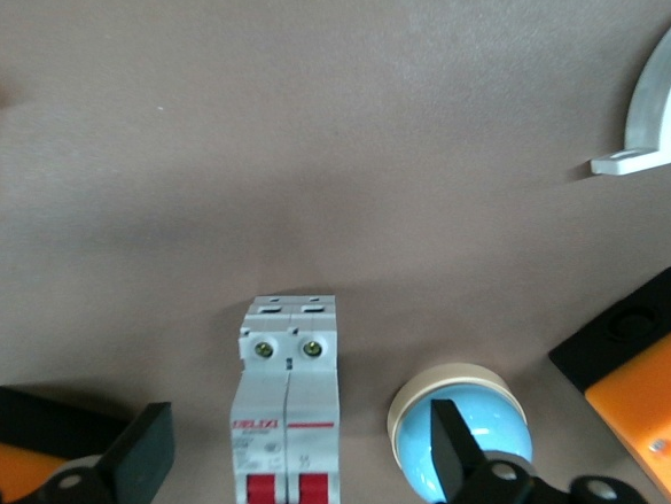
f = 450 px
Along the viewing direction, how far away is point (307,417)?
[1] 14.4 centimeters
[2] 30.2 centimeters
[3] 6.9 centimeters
1
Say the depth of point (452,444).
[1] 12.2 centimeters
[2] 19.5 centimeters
1
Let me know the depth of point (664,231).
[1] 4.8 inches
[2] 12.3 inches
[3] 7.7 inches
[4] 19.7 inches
3
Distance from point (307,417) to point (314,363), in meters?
0.022 meters.
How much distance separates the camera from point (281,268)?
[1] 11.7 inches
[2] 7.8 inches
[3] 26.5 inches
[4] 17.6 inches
2
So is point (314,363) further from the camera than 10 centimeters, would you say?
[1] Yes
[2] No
1
